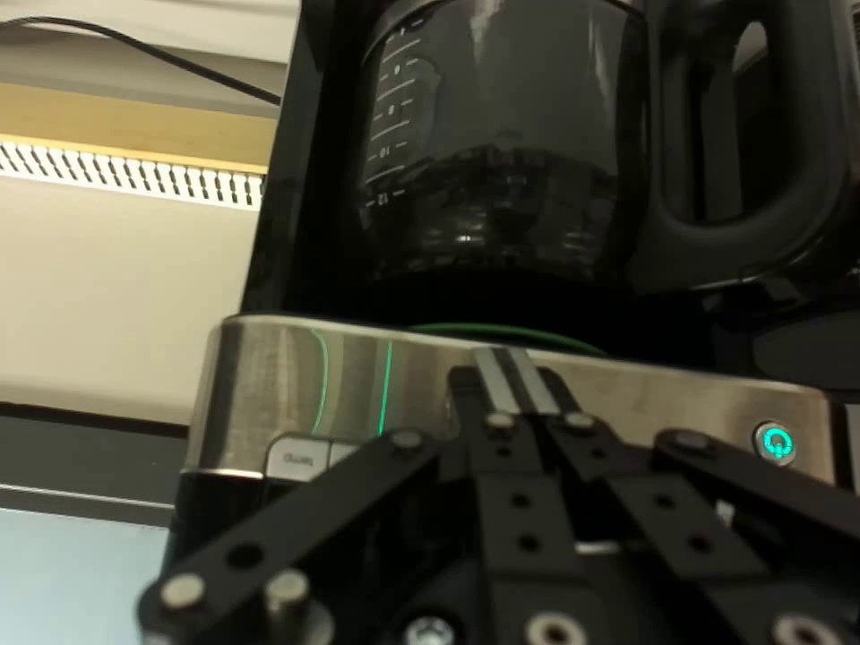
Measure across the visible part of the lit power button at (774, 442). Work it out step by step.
Physical span ~ 1.2 cm
Edge pixels: (755, 433), (795, 452)
Span in the image = sqrt((795 - 755)**2 + (452 - 433)**2) = 44 px
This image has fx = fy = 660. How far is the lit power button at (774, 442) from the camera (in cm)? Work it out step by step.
Distance = focal length * physical span / span in the image = 660 * 1.2 / 44 = 18.0 cm
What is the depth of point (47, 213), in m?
0.564
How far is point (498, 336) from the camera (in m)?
0.224
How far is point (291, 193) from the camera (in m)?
0.270
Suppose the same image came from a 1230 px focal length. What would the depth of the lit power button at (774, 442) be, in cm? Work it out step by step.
Distance = focal length * physical span / span in the image = 1230 * 1.2 / 44 = 33.5 cm
